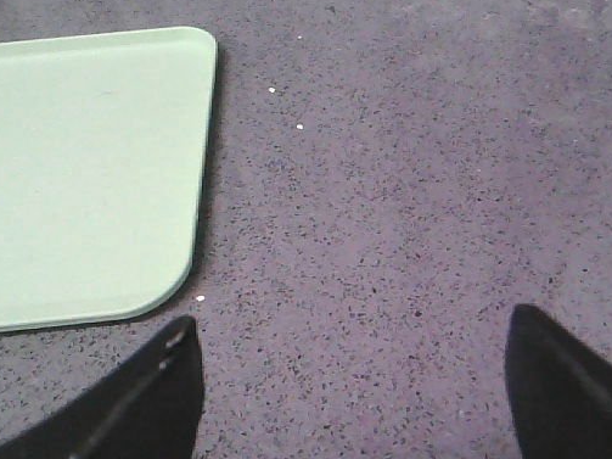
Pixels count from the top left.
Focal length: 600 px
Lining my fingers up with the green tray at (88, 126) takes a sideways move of 18.9 cm to the left.
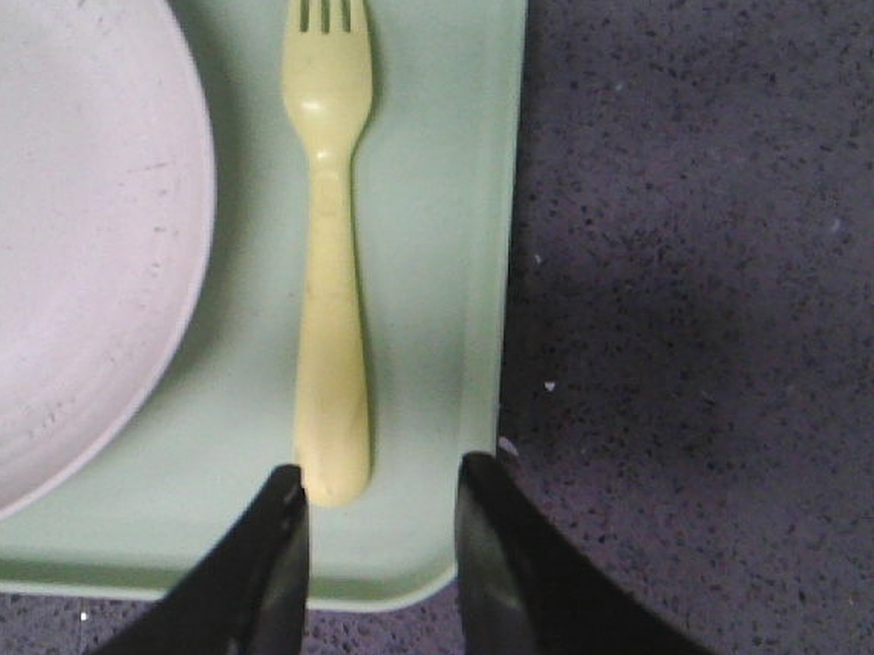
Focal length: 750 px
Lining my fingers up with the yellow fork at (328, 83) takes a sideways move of 1.9 cm to the left.
